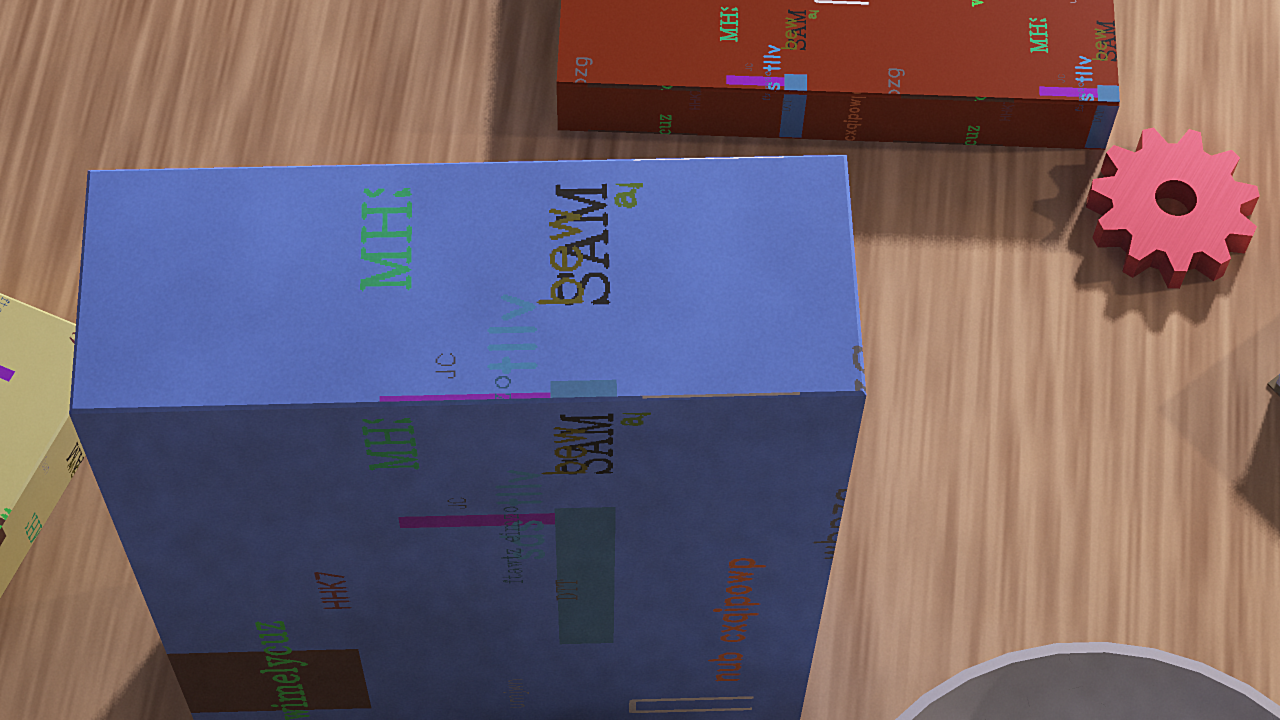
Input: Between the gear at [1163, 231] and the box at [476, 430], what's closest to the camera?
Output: The box
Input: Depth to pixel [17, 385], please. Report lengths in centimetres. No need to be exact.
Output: Roughly 75 centimeters
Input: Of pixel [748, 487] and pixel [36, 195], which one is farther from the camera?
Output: Pixel [36, 195]
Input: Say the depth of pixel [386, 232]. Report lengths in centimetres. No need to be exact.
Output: Roughly 56 centimeters
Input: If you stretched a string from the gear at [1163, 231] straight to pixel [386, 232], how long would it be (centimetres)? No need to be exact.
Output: Roughly 33 centimeters
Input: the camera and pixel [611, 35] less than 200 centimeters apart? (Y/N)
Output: Y
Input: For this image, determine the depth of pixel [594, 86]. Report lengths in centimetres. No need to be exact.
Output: Roughly 81 centimeters
